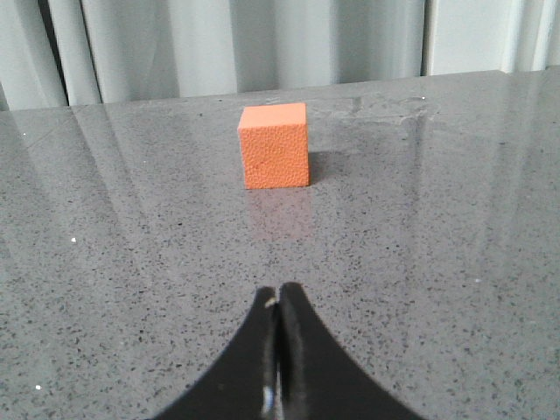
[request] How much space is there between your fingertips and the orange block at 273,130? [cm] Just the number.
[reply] 26.8
